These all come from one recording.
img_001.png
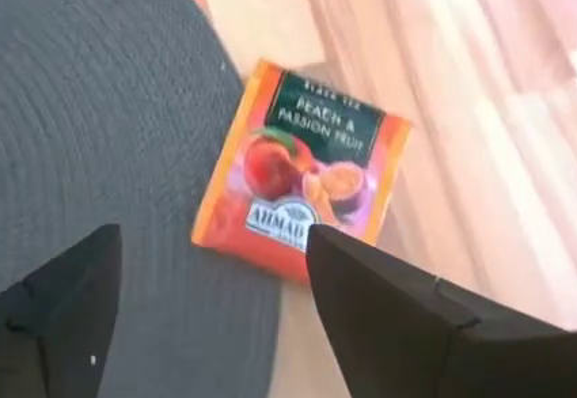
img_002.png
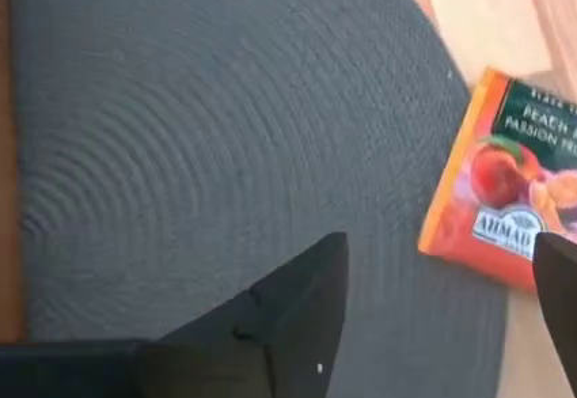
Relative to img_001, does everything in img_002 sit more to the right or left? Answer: right
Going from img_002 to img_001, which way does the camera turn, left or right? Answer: right
